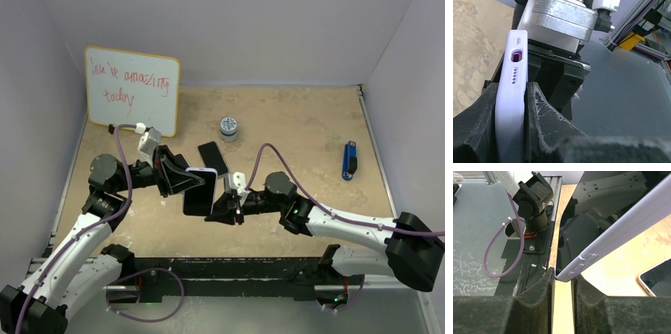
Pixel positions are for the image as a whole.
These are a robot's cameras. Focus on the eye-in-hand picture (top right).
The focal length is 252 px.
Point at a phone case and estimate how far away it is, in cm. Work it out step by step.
Location: (512, 95)
Edge pixels: (495, 105), (524, 106)
Size in the image = √((524 − 495)² + (106 − 105)²) = 29 px
Actual size ≈ 1.2 cm
Distance from the camera = focal length × actual size ÷ size in the image = 252 × 1.2 ÷ 29 = 10.4 cm
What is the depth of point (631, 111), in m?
0.695
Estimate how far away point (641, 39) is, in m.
0.908
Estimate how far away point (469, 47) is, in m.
0.604
